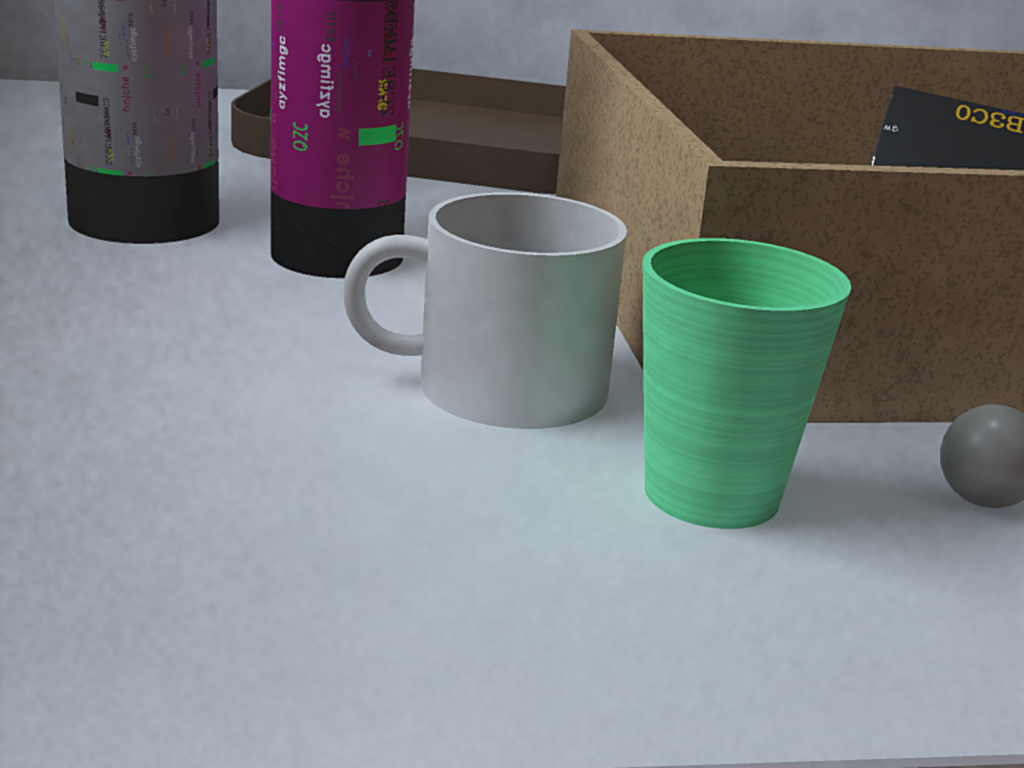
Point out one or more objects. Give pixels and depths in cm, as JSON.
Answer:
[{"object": "mug", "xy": [507, 307], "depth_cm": 58.5}, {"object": "cup", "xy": [731, 373], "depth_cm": 50.5}]

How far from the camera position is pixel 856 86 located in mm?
879

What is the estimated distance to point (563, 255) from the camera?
22.74 inches

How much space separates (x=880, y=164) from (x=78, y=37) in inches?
17.14

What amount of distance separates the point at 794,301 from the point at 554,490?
123 millimetres

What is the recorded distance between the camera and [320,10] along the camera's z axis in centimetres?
70.2

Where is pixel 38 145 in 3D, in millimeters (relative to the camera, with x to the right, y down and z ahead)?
(-328, -165, 954)

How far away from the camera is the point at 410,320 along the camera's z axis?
0.714 metres

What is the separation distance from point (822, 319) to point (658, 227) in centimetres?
16.4

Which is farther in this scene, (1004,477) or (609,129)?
(609,129)

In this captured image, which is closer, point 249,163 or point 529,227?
point 529,227

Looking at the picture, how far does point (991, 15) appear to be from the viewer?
1244 mm

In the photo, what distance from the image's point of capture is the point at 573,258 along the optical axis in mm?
580

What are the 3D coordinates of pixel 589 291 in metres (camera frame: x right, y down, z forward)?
(0.033, -0.040, 0.592)

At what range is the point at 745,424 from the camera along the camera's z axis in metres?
0.516

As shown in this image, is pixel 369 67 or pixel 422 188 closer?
pixel 369 67

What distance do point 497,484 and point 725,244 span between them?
5.29 inches

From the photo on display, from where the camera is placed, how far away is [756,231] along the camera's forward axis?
23.30 inches
